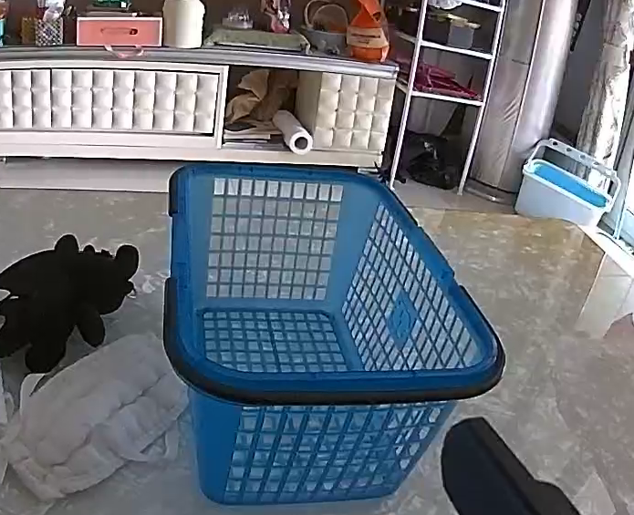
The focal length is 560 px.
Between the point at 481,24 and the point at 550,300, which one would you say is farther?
the point at 481,24

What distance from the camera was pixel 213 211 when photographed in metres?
0.430

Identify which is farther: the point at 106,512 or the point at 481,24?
the point at 481,24

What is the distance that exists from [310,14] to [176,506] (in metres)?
1.923

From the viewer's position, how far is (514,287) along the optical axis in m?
0.647

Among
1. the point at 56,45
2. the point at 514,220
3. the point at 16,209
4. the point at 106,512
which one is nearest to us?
the point at 106,512

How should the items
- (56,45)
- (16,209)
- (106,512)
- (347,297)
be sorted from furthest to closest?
1. (56,45)
2. (16,209)
3. (347,297)
4. (106,512)

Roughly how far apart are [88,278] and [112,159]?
152.9 cm

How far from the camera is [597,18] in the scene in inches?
75.90

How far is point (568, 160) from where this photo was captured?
2.070 m

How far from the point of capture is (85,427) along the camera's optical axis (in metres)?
0.319

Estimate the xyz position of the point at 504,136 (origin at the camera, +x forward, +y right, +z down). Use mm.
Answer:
(2069, 744, -465)

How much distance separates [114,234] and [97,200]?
0.098 m

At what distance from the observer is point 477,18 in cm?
183.6

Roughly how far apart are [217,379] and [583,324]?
1.691 feet

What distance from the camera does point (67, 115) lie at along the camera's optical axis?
1631 mm

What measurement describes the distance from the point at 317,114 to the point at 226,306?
1558 mm

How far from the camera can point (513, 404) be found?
45.6cm

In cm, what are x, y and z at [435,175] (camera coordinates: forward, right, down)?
(213.5, 46.7, -31.6)

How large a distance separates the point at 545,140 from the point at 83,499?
215.9 centimetres

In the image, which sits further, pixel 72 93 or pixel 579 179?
pixel 579 179

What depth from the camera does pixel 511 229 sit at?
802 millimetres

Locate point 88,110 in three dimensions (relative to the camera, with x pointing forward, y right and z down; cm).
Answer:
(164.5, -71.7, -48.1)
